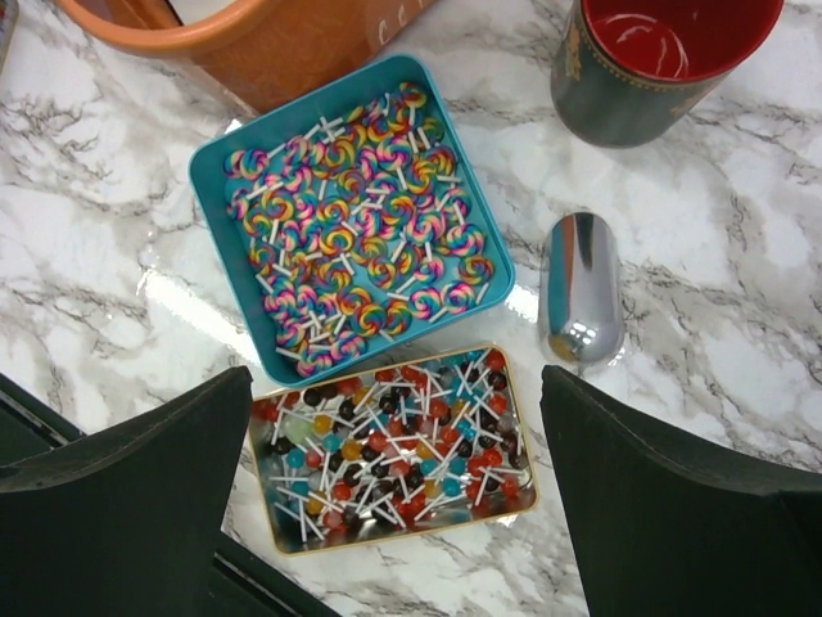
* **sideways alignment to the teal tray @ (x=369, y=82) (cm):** 2.4 left
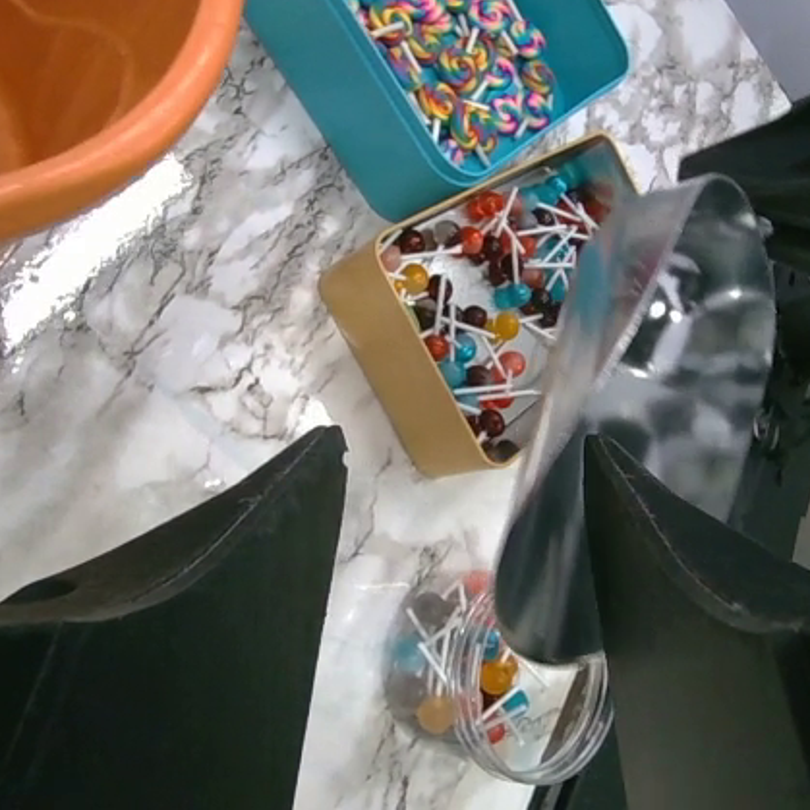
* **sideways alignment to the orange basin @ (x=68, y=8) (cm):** 11.2 left
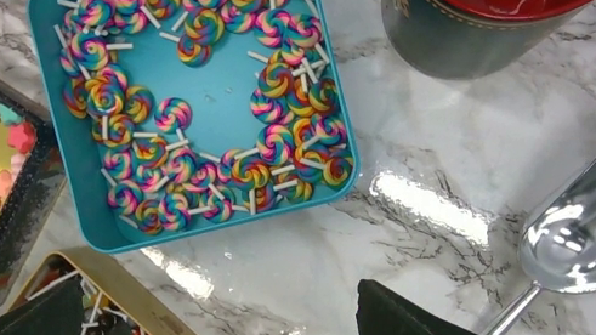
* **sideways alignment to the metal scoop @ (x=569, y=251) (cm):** 21.1 right
